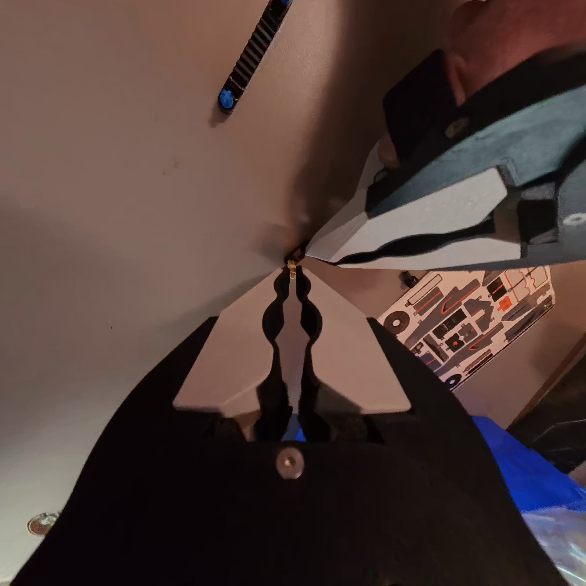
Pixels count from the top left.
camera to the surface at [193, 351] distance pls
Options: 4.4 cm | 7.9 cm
7.9 cm
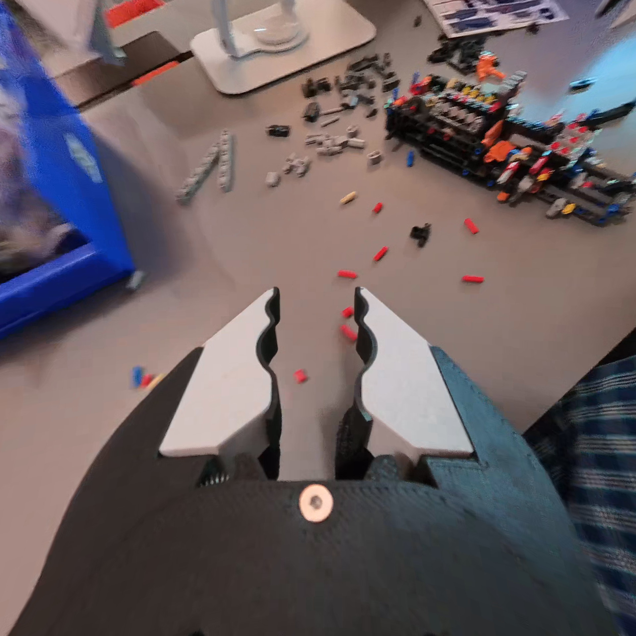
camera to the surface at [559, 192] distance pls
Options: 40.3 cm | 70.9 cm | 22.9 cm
22.9 cm
